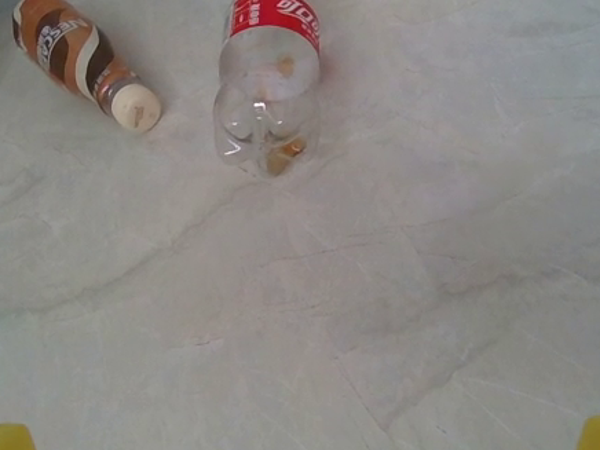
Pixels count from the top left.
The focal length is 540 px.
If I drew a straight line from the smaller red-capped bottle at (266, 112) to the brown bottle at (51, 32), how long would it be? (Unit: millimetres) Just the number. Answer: 224
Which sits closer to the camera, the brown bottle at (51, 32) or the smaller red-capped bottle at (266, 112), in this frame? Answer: smaller red-capped bottle
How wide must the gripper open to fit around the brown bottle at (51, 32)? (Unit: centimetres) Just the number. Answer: 4.7
